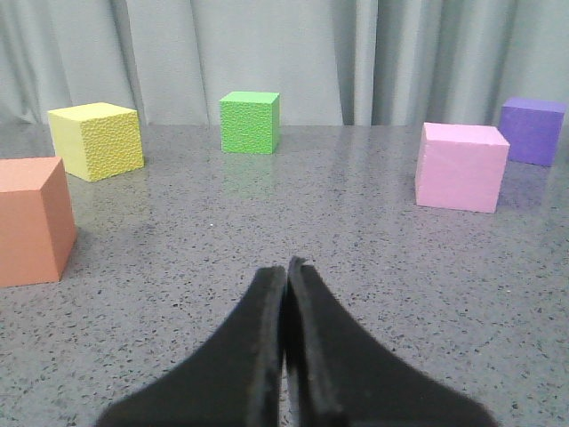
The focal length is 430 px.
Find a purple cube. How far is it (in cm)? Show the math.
Location: (530, 122)
Opposite edges: (524, 162), (535, 100)
Size in the image = sqrt((535 - 524)^2 + (162 - 100)^2) = 63 px
Physical size: about 7.2 cm
Depth = focal length * physical size / size in the image = 430 * 7.2 / 63 = 49.1 cm
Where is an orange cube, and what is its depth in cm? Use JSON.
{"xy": [38, 233], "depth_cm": 25.3}
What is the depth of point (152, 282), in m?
0.268
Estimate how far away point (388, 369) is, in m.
0.068
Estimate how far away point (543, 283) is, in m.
0.272
